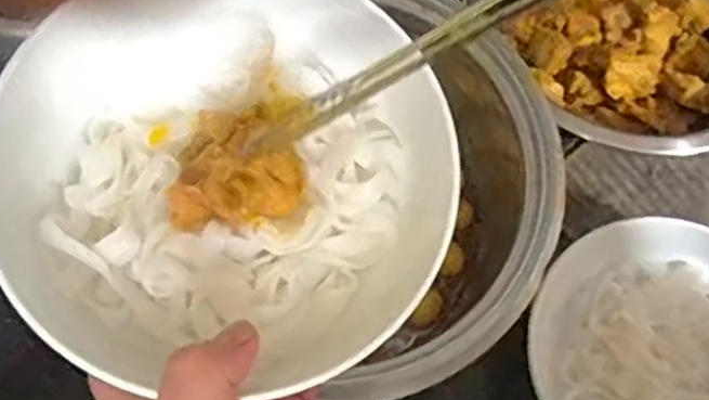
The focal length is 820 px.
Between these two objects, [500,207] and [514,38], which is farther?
[514,38]

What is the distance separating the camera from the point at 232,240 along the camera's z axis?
0.309 m

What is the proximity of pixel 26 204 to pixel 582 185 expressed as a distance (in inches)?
16.51

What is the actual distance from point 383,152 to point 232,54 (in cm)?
7.4

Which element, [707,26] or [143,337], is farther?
[707,26]

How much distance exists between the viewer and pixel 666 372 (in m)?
0.525

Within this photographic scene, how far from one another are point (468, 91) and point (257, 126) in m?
0.273

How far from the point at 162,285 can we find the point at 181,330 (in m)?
0.018

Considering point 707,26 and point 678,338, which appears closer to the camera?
point 678,338

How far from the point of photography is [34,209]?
0.307 metres

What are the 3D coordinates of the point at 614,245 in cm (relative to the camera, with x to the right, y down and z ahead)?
(17.2, 3.0, 54.7)

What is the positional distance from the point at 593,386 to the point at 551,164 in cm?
15.4

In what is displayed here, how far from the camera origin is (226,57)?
334 millimetres

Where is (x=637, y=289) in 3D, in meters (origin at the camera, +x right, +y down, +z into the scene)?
(0.187, 0.059, 0.547)

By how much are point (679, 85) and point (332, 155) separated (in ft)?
1.195

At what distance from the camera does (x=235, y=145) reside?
312mm

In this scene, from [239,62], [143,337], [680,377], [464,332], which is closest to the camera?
[143,337]

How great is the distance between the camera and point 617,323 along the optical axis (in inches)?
20.93

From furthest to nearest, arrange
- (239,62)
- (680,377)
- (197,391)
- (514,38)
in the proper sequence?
(514,38), (680,377), (239,62), (197,391)

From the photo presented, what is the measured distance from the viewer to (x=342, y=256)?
322 millimetres

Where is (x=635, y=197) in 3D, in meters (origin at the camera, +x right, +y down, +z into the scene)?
(0.207, -0.002, 0.608)

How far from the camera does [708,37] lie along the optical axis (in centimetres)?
63.2

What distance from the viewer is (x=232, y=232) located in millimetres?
311
